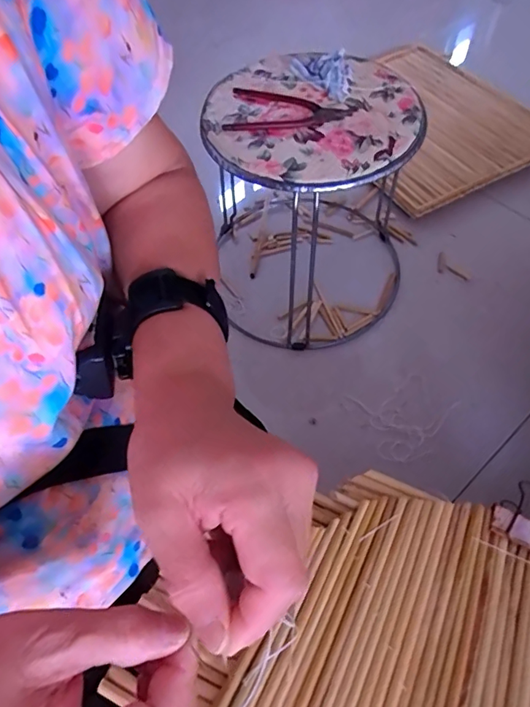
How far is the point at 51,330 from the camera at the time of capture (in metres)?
0.24

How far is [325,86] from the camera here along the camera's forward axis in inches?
25.33

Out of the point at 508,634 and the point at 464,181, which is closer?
the point at 508,634

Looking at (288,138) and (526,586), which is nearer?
(526,586)

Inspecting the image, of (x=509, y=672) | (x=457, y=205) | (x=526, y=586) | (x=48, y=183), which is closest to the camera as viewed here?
(x=48, y=183)

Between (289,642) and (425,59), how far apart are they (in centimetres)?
145.3

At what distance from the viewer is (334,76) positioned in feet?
2.10

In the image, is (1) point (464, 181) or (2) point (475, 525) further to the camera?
(1) point (464, 181)

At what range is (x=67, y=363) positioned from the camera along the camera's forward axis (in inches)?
10.04

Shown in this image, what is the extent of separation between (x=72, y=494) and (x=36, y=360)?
0.314ft

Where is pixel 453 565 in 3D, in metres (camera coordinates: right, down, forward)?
(0.145, 0.163, 0.369)

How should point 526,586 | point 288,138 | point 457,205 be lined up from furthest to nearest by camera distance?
point 457,205 → point 288,138 → point 526,586

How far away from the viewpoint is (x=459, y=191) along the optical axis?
3.153ft

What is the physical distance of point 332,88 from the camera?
0.64 m

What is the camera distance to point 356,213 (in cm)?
96.7

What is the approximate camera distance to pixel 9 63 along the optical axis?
8.27 inches

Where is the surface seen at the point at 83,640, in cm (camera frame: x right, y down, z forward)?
(-7.1, 11.2, 18.8)

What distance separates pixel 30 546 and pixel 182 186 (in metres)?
0.26

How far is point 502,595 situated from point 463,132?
3.505ft

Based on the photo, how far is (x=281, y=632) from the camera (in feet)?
1.06

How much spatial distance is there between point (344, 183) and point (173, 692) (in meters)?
0.51

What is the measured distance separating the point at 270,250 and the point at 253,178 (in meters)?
0.36

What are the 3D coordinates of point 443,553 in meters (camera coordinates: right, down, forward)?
(0.139, 0.156, 0.374)
